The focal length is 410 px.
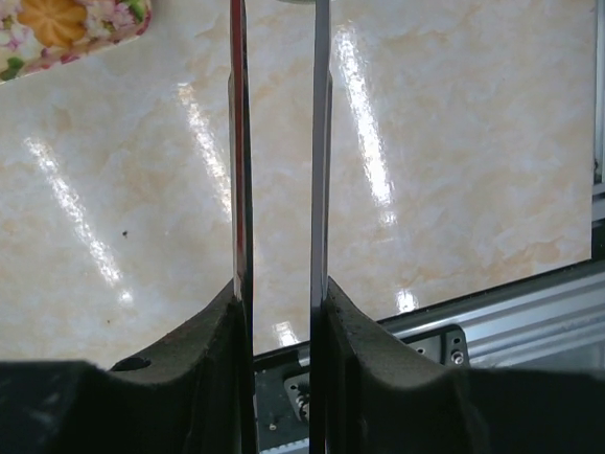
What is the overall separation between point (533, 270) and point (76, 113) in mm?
447

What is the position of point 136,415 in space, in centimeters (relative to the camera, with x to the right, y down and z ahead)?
(-1.8, 2.0, 4.2)

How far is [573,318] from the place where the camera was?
17.59 inches

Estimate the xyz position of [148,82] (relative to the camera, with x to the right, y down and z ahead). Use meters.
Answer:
(-0.120, -0.113, 0.315)

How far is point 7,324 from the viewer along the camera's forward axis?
0.390 meters

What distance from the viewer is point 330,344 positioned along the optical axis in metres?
0.095

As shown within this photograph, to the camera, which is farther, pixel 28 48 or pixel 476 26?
pixel 476 26

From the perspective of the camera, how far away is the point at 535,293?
0.430m

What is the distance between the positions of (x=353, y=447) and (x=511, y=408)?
39 mm

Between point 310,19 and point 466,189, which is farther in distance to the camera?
point 466,189

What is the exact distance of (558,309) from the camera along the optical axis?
17.33 inches

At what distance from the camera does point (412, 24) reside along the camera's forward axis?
316 millimetres

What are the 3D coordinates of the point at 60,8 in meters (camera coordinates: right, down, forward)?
(-0.168, -0.151, 0.277)

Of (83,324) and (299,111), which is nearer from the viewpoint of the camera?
(299,111)

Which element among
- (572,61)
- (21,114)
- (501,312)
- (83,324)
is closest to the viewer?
(21,114)

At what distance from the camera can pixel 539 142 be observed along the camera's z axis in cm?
36.4

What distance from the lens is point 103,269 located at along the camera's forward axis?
0.375m

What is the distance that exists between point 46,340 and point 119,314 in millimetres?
82

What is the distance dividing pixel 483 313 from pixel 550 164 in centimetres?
16.4

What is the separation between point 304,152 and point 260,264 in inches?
4.49

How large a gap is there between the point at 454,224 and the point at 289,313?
0.182 metres

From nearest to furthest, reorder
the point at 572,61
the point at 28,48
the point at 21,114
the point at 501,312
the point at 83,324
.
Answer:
1. the point at 28,48
2. the point at 21,114
3. the point at 572,61
4. the point at 83,324
5. the point at 501,312

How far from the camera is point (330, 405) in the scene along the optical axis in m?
0.093
